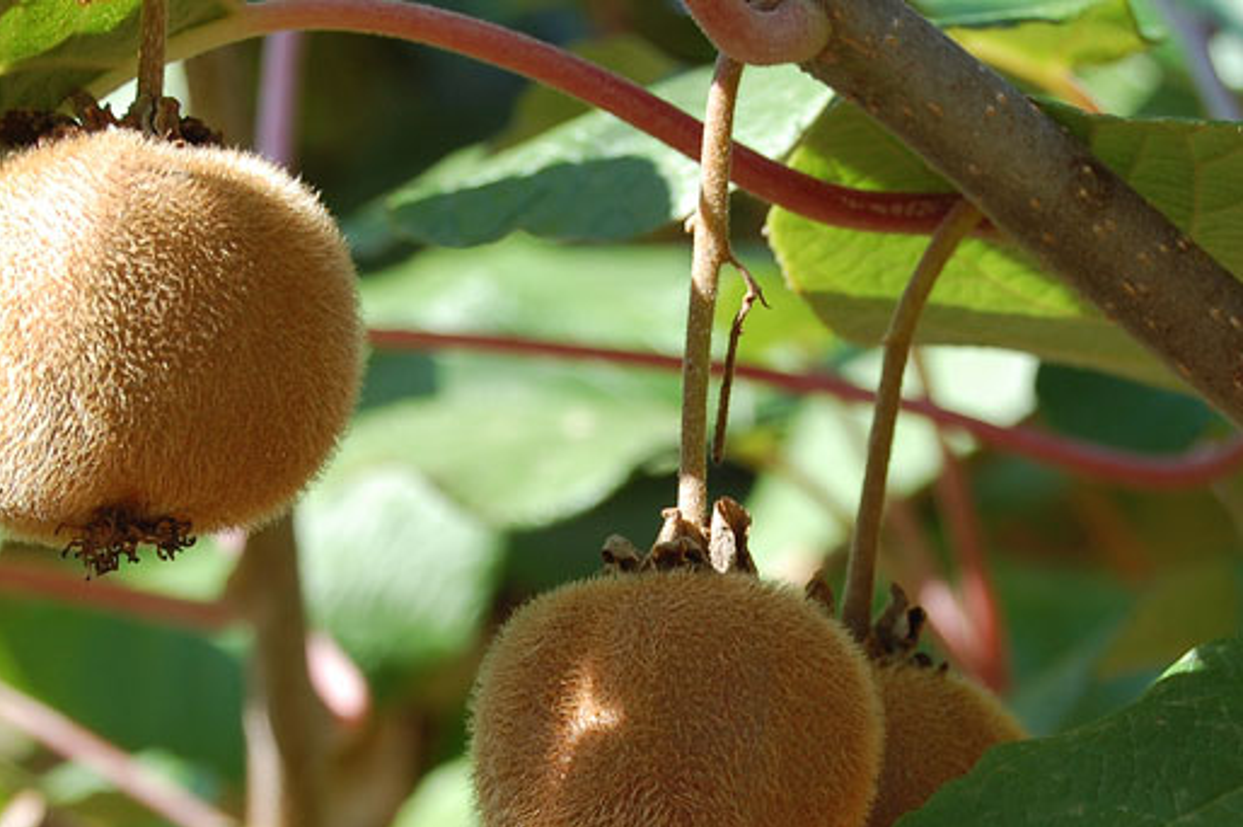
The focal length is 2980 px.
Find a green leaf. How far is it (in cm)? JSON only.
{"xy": [596, 168], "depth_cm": 41.9}
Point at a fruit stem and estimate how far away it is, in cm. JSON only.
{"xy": [704, 286], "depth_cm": 33.7}
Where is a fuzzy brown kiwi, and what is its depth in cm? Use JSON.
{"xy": [131, 337], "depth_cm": 31.8}
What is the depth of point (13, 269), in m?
0.32
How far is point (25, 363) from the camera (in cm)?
31.9
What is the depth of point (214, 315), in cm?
32.2
